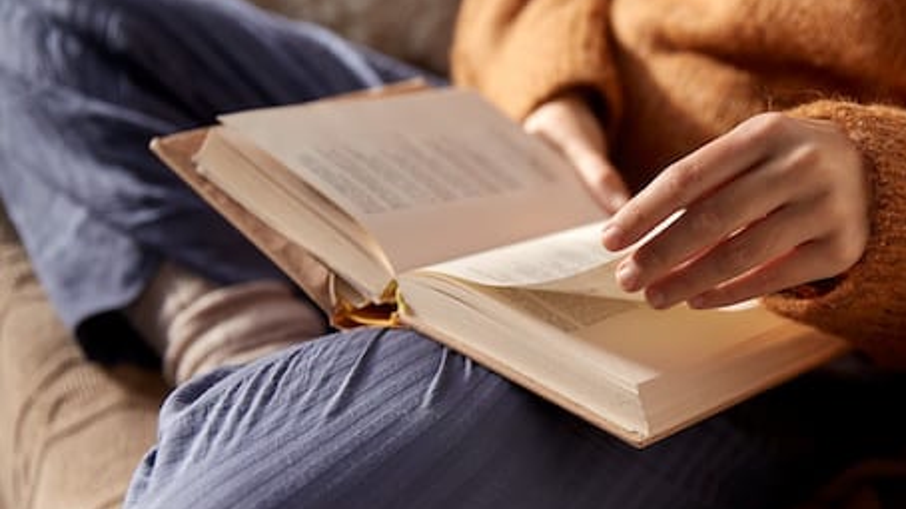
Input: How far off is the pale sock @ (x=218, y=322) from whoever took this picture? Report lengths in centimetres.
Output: Estimated at 86.4 centimetres.
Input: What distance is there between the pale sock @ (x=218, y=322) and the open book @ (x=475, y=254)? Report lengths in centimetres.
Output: My estimate is 15.6 centimetres.
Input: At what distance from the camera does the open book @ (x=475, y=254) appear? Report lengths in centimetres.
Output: The open book @ (x=475, y=254) sits about 76.9 centimetres away.
